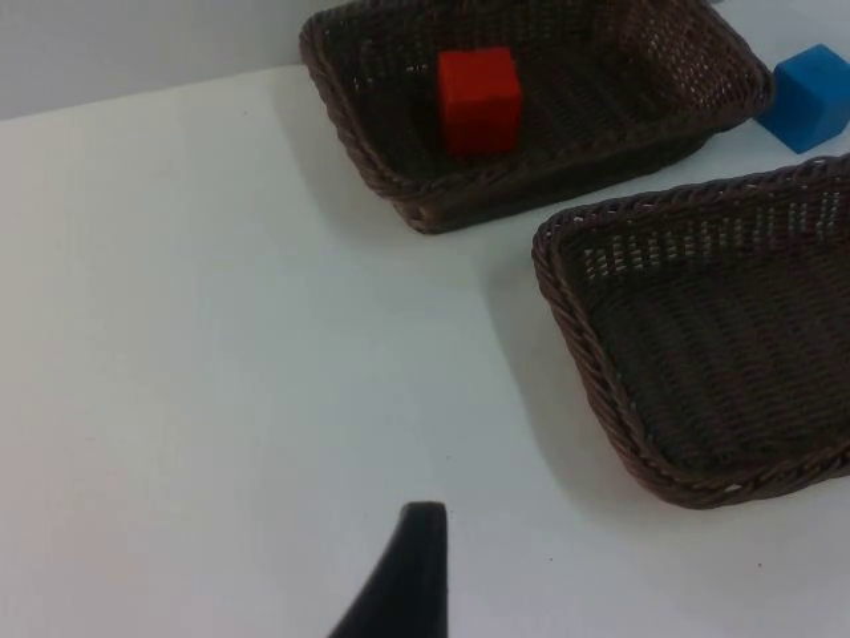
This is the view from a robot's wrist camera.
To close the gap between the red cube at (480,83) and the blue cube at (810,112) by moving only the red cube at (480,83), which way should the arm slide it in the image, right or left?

Right.

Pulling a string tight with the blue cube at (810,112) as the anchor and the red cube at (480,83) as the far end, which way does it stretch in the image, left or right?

Left.

